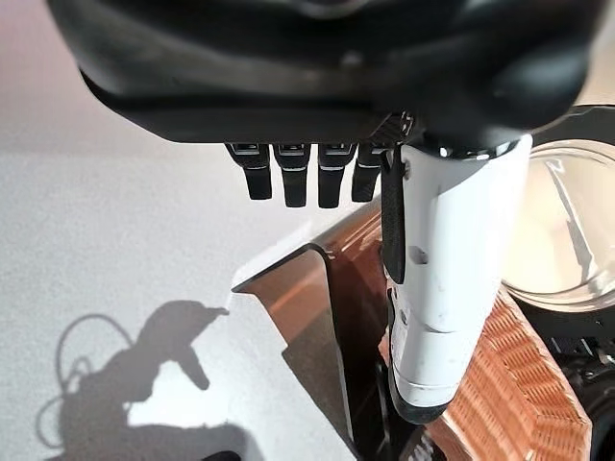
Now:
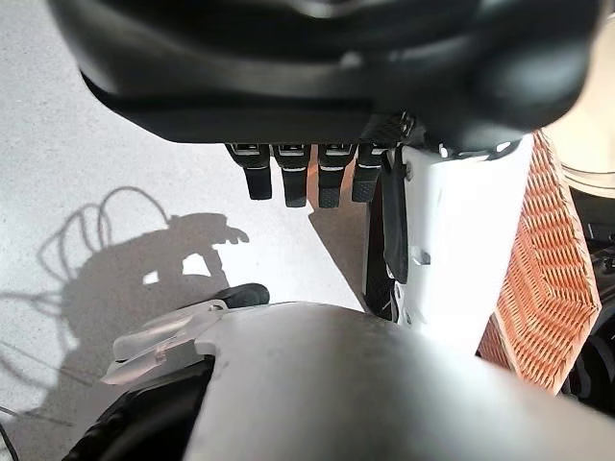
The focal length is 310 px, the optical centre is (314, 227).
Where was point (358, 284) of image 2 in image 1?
[344, 428]
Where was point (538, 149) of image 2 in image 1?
hidden
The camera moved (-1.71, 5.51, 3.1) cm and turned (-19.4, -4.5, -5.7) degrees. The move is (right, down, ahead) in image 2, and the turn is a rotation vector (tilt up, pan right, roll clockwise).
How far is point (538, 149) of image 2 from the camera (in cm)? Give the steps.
In image 1: hidden, so can't triangulate
Estimated depth ~ 51.6 cm
